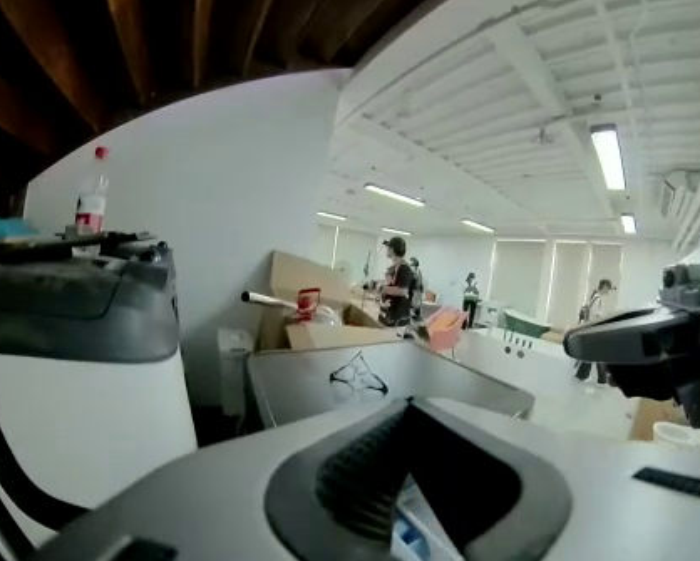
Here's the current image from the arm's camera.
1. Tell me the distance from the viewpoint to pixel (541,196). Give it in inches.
I'd say 129.8 in.
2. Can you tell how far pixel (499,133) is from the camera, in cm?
Looks like 207.2 cm.
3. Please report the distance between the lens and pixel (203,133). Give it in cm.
It's roughly 127.8 cm from the lens.
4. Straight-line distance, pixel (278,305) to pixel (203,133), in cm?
They're about 109.7 cm apart.
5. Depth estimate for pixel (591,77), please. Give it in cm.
Approximately 94.8 cm.
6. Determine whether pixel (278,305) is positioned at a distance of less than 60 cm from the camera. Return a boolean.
False
